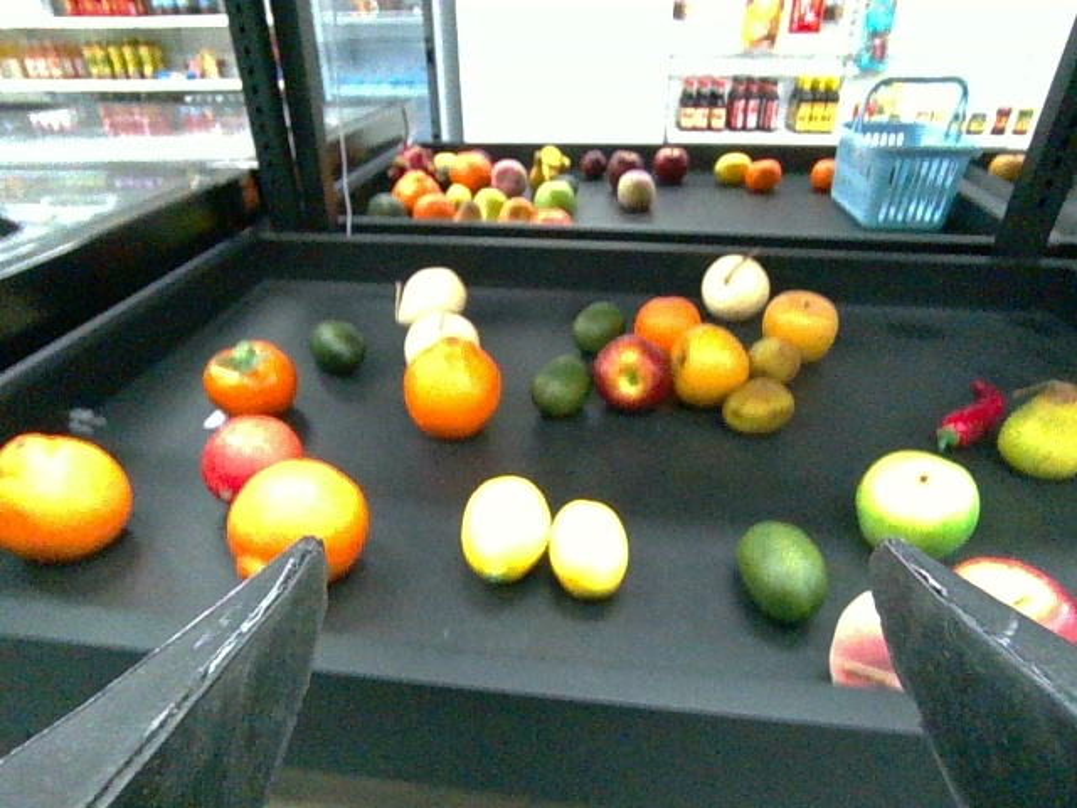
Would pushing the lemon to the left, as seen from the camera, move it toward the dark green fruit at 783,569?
No.
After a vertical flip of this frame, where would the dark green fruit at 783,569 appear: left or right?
Right.
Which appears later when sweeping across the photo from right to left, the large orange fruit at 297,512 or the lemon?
The large orange fruit.
